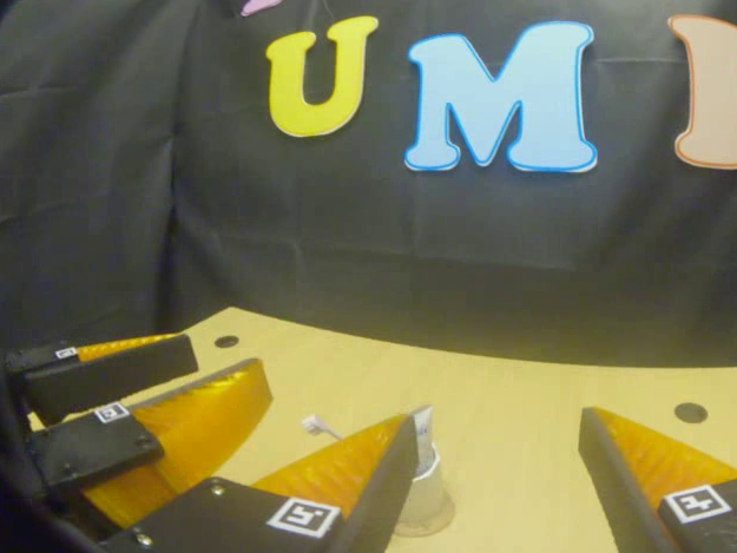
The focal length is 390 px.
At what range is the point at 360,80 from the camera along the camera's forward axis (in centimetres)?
69.2

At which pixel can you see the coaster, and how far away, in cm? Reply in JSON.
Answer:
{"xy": [423, 528], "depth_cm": 29.9}

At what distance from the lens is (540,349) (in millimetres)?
623

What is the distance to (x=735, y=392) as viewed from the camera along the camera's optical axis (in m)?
0.34

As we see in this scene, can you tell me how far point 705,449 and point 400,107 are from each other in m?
0.81

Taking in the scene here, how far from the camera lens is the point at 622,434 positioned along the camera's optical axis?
100 millimetres

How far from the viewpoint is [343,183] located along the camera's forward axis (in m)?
0.77

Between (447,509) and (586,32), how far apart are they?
0.80m

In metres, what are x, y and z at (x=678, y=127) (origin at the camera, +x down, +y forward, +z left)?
(-0.260, 0.384, -0.450)

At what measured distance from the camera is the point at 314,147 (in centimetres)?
78.8

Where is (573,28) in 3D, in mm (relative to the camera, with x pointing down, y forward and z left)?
(-478, 433, -304)

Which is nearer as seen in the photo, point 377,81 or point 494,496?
point 494,496

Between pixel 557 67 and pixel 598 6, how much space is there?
0.569 ft

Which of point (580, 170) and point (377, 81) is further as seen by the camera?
point (377, 81)

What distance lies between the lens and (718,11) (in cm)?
26.4

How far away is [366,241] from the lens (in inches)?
30.68

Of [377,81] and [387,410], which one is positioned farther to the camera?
[377,81]

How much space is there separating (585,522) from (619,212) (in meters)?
0.50
